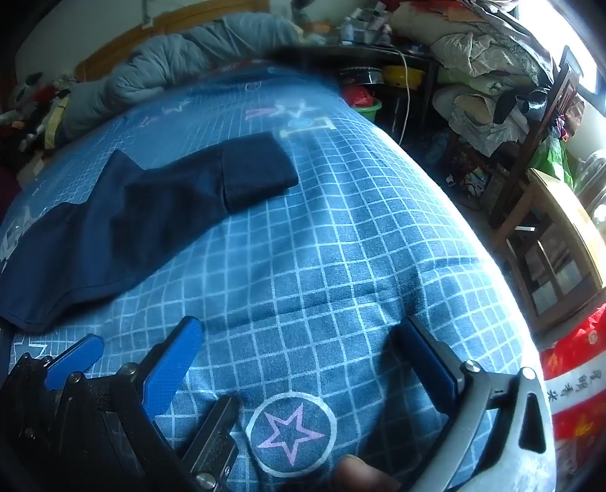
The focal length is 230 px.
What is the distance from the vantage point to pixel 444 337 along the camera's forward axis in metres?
0.094

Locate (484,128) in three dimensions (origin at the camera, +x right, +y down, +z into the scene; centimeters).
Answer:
(62.2, -44.0, 54.7)

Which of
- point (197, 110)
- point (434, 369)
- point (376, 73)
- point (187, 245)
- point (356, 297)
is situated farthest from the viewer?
point (376, 73)

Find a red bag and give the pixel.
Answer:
[576, 379]

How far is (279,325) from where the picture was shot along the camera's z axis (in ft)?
0.351

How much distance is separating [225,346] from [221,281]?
0.116 ft

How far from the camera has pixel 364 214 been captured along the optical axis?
0.459ft

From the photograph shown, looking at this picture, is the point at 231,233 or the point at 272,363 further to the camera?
the point at 231,233

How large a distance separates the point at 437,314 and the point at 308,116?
247mm

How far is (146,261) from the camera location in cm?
12.7

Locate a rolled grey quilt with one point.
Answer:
(159, 64)

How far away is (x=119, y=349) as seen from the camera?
96 millimetres

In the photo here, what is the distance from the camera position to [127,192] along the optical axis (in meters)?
0.162

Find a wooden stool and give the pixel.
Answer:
(549, 242)

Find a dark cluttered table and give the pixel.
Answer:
(379,64)

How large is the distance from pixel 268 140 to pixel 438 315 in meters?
0.185

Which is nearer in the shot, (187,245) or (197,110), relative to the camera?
(187,245)

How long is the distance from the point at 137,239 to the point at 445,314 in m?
0.193

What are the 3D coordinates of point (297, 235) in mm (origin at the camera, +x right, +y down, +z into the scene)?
(-4, -11, 132)

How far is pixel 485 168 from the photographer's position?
71.3 centimetres

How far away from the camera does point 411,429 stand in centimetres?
7.5
